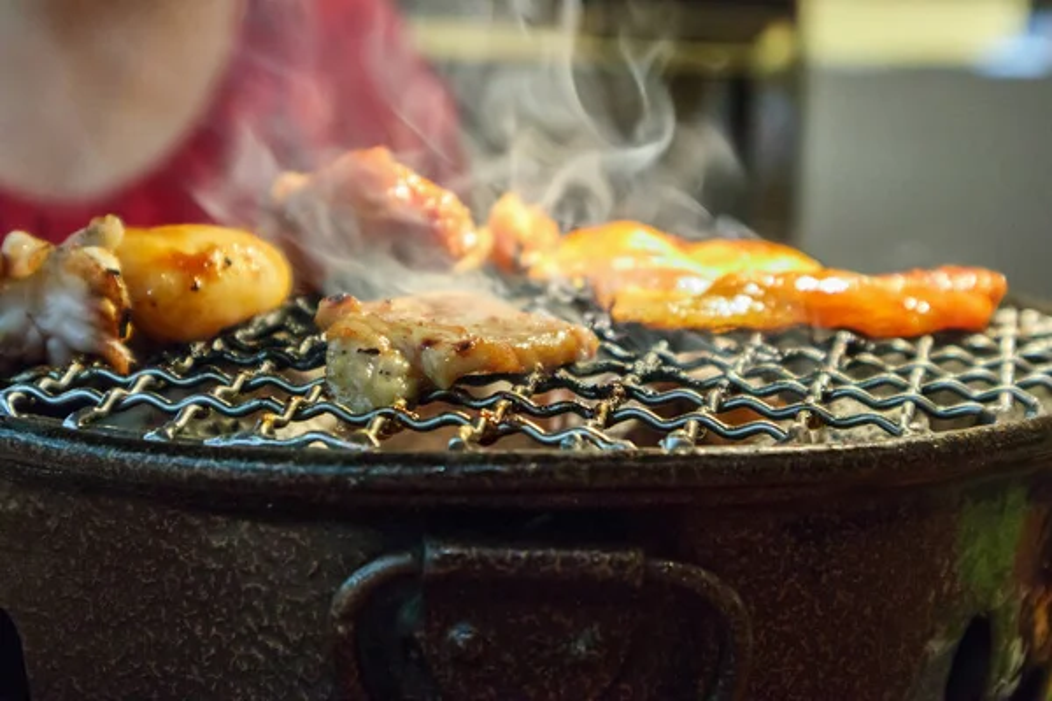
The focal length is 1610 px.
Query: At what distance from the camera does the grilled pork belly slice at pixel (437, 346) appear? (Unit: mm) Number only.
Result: 353
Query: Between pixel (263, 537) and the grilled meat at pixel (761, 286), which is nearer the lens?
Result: pixel (263, 537)
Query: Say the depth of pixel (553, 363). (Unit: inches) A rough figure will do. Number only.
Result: 15
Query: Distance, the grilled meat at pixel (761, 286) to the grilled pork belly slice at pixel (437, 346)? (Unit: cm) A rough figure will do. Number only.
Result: 11
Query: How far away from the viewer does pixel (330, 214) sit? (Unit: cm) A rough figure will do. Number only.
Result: 45
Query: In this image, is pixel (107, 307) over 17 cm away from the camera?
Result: yes
